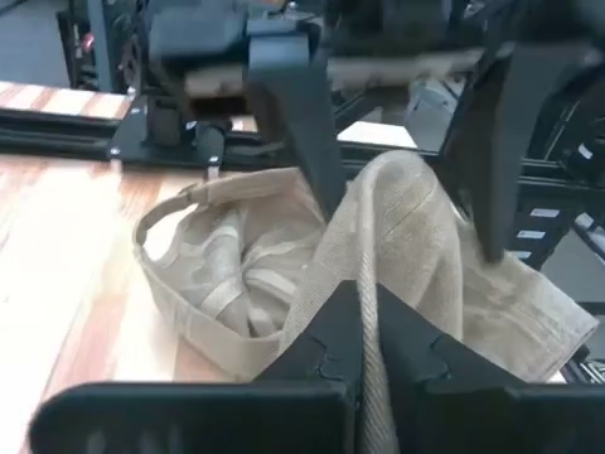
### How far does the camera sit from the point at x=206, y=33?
140 millimetres

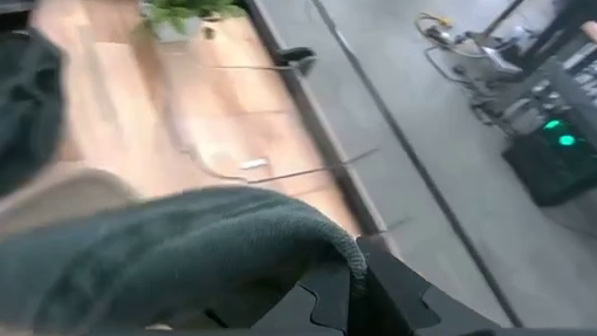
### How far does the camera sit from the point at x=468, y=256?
1947 millimetres

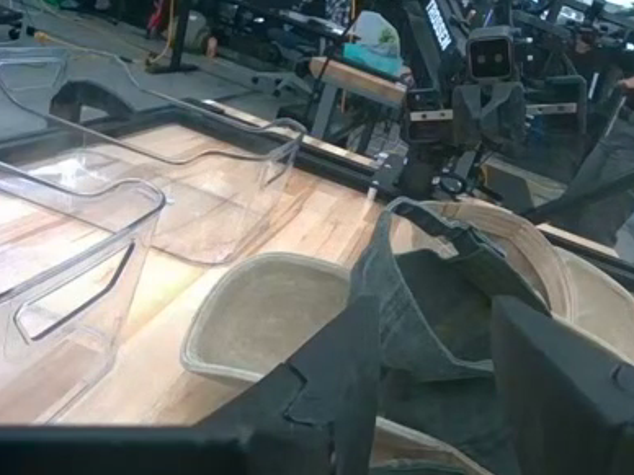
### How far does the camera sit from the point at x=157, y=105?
773 millimetres

